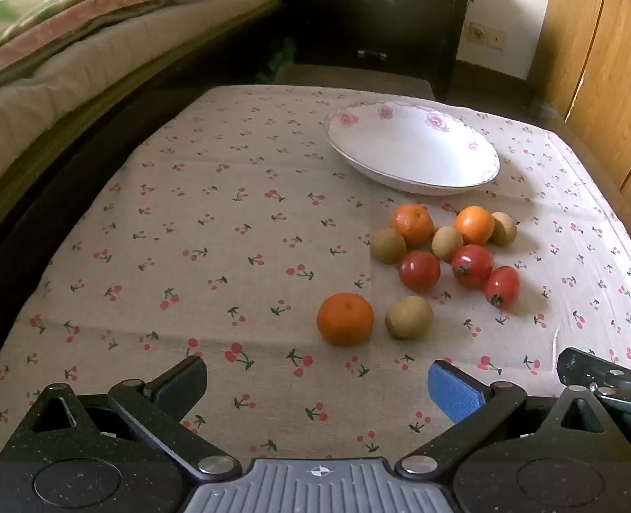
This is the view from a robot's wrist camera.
distance from camera to the spot at pixel (518, 125)	45.1 cm.
farther from lens, the spot at pixel (60, 200) or the spot at pixel (368, 328)	The spot at pixel (60, 200).
the spot at pixel (221, 3) depth	49.2 cm.
the spot at pixel (389, 420) z distance from camera	17.6 cm.
the spot at pixel (518, 308) depth (from camera)	23.2 cm.
the spot at pixel (226, 314) depth value	21.9 cm.
